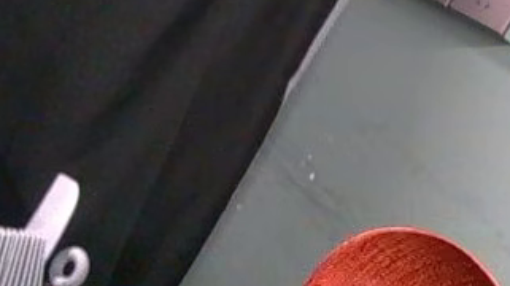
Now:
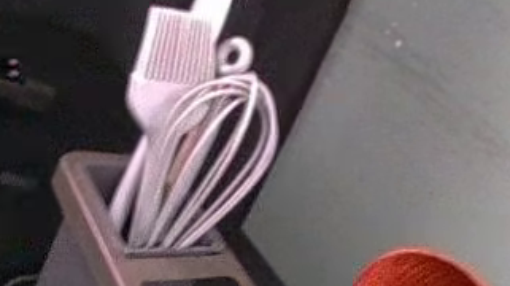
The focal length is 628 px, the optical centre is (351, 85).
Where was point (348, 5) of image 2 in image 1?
[267, 132]
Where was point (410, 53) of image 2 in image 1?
[322, 187]
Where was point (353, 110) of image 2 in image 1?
[262, 239]
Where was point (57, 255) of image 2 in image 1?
out of view
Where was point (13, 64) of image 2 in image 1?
out of view
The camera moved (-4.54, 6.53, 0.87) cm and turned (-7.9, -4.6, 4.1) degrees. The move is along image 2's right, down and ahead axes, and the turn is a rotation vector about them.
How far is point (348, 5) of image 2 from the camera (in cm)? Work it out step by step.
In image 1: (267, 132)
Lens distortion: small
Without the rotation = (267, 132) rotated by (7.9, 4.6, -4.1) degrees = (318, 49)
Shift in y = 49 - 5 = 44 px
Pixels from centre = 49 - 85 = -36 px
Depth = (focal length × move down - pixels from centre × move ahead) / shift = (628 × 6.53 - (-36) × 0.87) / 44 = (4100.84 - (-31.32)) / 44 = 4132.16 / 44 = 93.9 cm
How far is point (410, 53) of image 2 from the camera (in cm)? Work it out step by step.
In image 1: (322, 187)
Lens distortion: small
Without the rotation = (322, 187) rotated by (7.9, 4.6, -4.1) degrees = (377, 100)
Shift in y = 100 - 53 = 47 px
Pixels from centre = 100 - 85 = 15 px
Depth = (focal length × move down - pixels from centre × move ahead) / shift = (628 × 6.53 - 15 × 0.87) / 47 = (4100.84 - 13.05) / 47 = 4087.79 / 47 = 87.0 cm
